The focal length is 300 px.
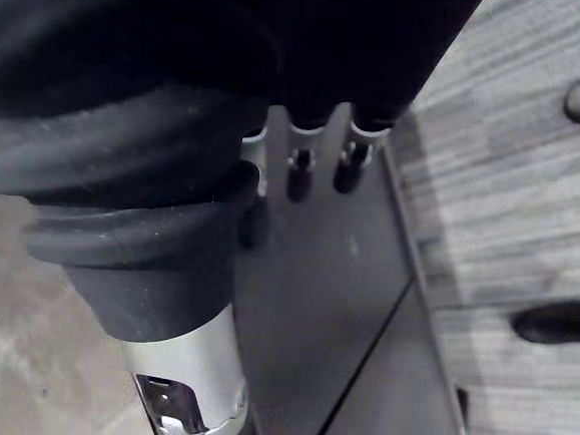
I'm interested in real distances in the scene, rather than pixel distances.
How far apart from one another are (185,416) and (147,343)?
0.028m

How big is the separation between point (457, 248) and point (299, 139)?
0.527 meters

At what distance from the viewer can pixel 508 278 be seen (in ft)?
1.775

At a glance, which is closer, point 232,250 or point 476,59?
point 232,250

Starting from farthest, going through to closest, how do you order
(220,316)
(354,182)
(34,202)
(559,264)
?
(559,264) > (354,182) > (220,316) > (34,202)

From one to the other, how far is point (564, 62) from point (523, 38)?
0.221 feet

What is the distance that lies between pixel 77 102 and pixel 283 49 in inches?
1.54

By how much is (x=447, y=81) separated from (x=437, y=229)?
10.06 inches

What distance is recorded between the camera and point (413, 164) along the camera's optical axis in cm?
59.1

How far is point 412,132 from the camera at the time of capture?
1.914 feet

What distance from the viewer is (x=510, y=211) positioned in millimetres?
524

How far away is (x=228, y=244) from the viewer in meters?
0.068

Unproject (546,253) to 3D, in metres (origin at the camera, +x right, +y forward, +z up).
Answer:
(0.417, 0.508, -0.059)

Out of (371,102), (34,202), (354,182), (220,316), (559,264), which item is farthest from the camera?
(559,264)

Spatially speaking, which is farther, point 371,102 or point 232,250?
point 371,102

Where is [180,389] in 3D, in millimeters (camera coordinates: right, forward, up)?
(-28, 72, -43)

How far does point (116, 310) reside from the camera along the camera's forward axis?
0.061 m

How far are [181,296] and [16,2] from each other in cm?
5.1

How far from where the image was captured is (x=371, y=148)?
6.40 inches

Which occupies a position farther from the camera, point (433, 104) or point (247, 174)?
point (433, 104)

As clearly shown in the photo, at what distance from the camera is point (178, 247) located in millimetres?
56

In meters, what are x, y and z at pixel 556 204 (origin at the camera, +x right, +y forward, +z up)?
(0.416, 0.493, 0.019)

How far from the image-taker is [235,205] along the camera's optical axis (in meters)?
0.065
